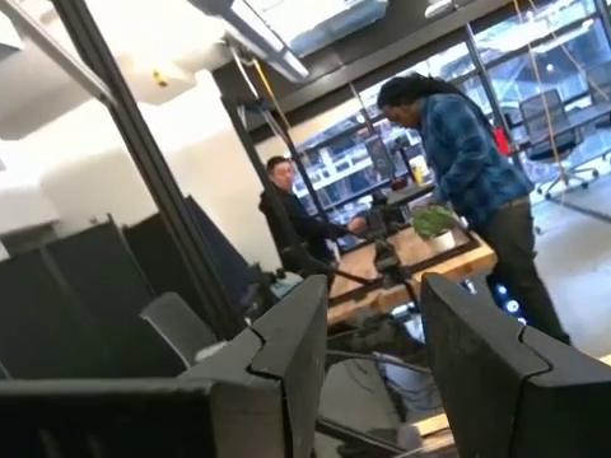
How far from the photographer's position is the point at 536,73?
440.6cm

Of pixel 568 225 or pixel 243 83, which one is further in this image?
pixel 243 83

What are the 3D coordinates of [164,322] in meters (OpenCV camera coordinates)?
(-0.798, 0.535, 2.457)

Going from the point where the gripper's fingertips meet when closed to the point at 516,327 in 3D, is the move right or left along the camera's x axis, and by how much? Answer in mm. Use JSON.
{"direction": "right", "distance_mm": 17}

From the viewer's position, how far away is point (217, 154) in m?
4.951

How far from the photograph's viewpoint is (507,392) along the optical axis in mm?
62

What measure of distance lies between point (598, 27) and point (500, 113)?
52.30 inches

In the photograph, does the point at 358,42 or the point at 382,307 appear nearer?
the point at 382,307

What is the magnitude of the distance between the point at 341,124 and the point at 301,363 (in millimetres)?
5253

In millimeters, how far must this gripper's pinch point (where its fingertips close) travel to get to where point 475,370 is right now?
37

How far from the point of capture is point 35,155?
4142 mm

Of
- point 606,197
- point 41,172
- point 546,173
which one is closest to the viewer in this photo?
point 606,197

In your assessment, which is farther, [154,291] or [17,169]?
[17,169]

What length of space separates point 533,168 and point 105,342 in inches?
177.97

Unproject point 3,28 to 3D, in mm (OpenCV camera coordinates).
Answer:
(-1485, -991, 2168)

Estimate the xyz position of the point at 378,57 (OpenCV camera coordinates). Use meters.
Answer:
(0.876, -2.040, 4.855)

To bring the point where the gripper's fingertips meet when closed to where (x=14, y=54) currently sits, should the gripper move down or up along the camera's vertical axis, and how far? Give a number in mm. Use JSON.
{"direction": "up", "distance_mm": 943}

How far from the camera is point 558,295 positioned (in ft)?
8.811

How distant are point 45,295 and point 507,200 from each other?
9.189 feet

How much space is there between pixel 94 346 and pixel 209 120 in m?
2.952

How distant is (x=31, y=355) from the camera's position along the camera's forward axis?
260.3 cm

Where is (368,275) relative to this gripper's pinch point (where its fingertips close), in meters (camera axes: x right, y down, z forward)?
(0.287, 0.205, 1.881)

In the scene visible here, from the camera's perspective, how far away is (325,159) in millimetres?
5199

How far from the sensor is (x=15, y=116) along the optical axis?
4054mm

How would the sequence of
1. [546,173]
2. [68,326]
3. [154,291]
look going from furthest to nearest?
1. [546,173]
2. [154,291]
3. [68,326]

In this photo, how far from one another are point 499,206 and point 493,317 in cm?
184.5

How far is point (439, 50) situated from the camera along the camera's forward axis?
15.371 feet
